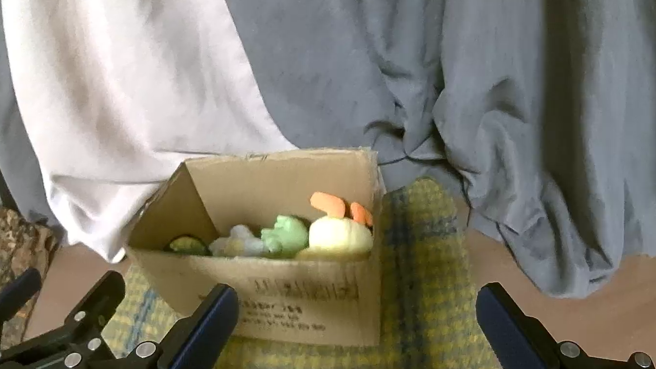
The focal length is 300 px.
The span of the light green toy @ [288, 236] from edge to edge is 4.9 cm.
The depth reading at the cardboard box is 22.5 cm.
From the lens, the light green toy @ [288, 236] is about 31.2 cm away.
